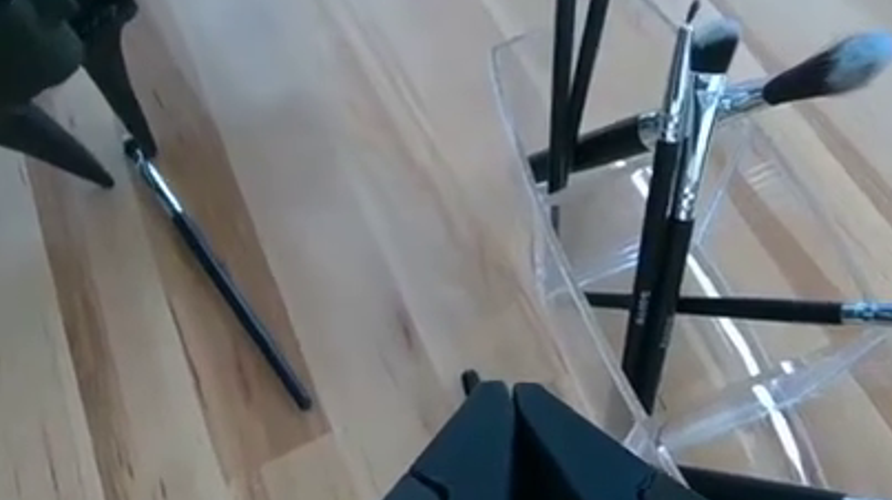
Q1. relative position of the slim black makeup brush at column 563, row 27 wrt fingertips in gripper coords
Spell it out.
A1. Right by twenty-four millimetres, up by fifty-three millimetres, forward by one hundred thirty-eight millimetres.

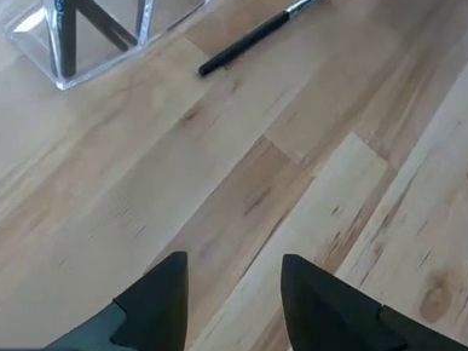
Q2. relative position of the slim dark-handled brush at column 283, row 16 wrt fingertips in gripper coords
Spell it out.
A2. Right by forty-three millimetres, up by eighty-seven millimetres, forward by two hundred nine millimetres.

